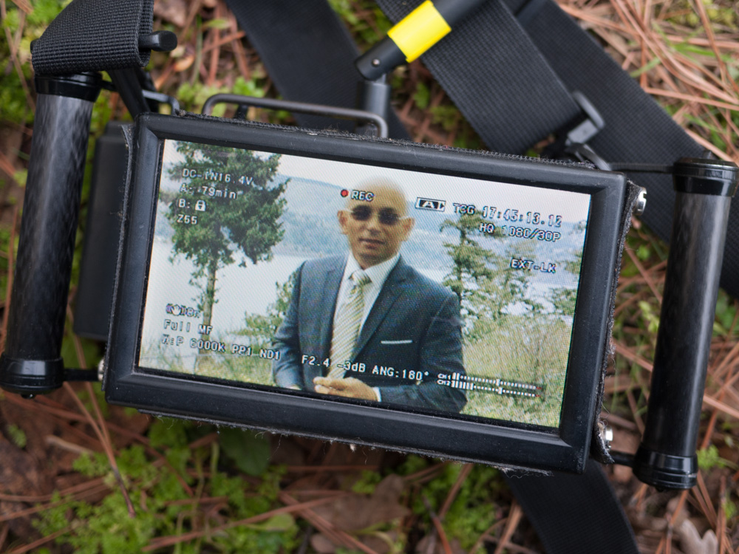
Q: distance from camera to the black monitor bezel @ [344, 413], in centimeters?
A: roughly 26.9cm
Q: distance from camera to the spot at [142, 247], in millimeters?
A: roughly 267mm
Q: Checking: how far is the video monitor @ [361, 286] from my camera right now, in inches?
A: roughly 10.6in
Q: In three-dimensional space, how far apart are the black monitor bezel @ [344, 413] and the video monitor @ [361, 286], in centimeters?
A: roughly 4.8cm
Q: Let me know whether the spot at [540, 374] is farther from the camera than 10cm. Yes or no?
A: yes
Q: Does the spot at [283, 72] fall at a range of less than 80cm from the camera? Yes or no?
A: yes
